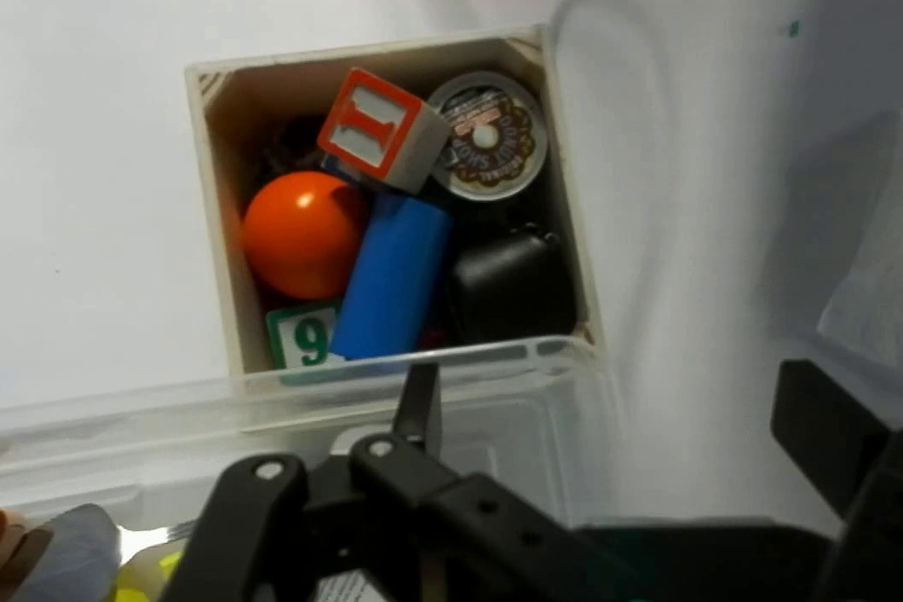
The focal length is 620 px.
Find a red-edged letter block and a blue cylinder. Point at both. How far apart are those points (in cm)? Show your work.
Red-edged letter block: at (372, 126), depth ~ 20.4 cm
Blue cylinder: at (393, 271), depth ~ 22.0 cm
Difference across the image ~ 4.7 cm
Depth difference = 22.0 - 20.4 = 1.6 cm
Distance = sqrt(difference across the image**2 + depth difference**2) = sqrt(4.7**2 + 1.6**2) = 5.0 cm
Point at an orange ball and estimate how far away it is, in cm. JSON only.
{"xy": [300, 241], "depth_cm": 22.0}
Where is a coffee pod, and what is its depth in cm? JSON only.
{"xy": [491, 139], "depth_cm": 23.5}
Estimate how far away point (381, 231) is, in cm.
22.1
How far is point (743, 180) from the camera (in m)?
0.296
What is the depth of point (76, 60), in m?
0.277
